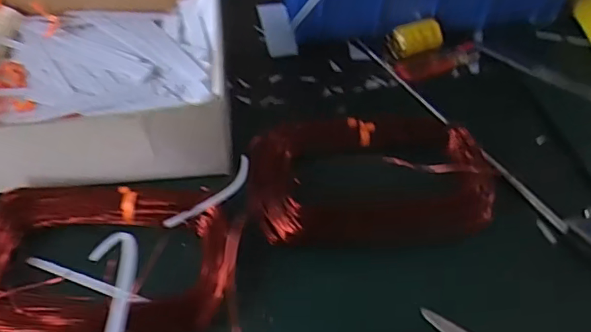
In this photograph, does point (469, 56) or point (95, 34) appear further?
point (469, 56)

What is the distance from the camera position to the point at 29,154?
0.367 metres

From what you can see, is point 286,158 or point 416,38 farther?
point 416,38

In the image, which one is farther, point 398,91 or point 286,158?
point 398,91

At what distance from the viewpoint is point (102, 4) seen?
469 millimetres

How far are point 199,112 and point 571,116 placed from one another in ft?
1.293

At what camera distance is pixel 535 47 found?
20.94 inches

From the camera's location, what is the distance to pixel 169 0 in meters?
0.470

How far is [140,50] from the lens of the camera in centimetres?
44.0

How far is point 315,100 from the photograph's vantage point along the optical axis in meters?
0.470

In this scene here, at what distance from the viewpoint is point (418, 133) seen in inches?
16.76

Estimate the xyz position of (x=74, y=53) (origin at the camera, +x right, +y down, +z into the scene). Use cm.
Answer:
(-18.7, -9.5, 43.7)

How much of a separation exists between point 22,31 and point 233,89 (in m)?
0.189

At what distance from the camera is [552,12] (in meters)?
0.525

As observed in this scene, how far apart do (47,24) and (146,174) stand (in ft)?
0.585

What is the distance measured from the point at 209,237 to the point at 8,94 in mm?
203

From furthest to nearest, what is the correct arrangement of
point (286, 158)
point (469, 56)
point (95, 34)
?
point (469, 56), point (95, 34), point (286, 158)

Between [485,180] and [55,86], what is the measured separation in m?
0.344

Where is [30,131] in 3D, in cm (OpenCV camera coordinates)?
(-18.1, -2.4, 35.3)

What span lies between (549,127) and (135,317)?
1.296 ft

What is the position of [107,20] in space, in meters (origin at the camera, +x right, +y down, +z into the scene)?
(-0.168, -0.130, 0.462)

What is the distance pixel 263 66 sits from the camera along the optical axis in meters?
0.501

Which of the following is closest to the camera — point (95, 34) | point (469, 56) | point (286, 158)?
point (286, 158)
